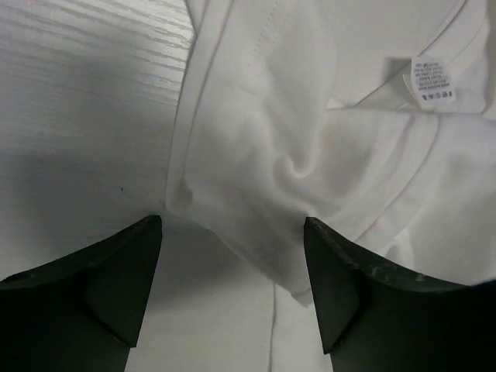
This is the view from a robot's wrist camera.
Prompt: Is the white cloth at <264, 159> less than 0.02 metres from the gripper's fingertips? Yes or no?
Response: no

